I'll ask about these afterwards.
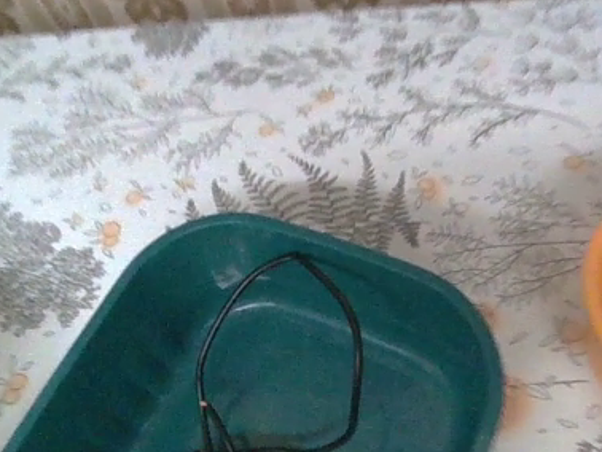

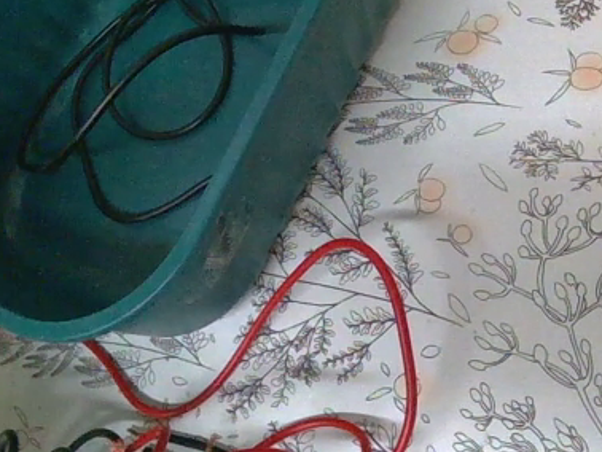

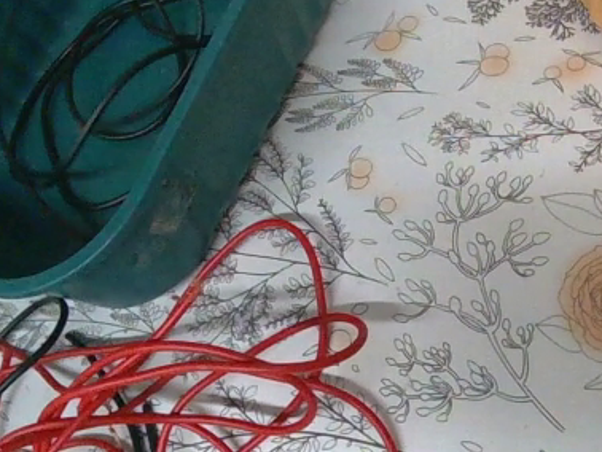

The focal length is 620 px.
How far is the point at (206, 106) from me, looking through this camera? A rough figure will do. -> The camera is 0.21 metres from the point at (206, 106).
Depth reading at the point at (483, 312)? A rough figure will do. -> The point at (483, 312) sits about 0.21 metres away.
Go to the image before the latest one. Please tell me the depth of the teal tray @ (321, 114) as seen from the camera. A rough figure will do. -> Somewhere near 0.22 metres.
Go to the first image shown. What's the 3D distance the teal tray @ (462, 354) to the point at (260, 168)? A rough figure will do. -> Around 0.17 metres.
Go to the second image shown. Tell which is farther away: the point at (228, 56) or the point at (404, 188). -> Probably the point at (228, 56).
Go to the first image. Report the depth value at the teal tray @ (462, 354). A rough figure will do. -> 0.24 metres or so.
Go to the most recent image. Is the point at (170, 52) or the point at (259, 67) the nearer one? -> The closer one is the point at (259, 67).
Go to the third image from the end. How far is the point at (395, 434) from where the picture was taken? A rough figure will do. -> About 0.27 metres from the camera.
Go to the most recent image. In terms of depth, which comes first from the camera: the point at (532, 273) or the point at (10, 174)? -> Pretty sure it's the point at (532, 273).
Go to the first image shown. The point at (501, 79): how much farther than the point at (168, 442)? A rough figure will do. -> About 0.08 metres further away.
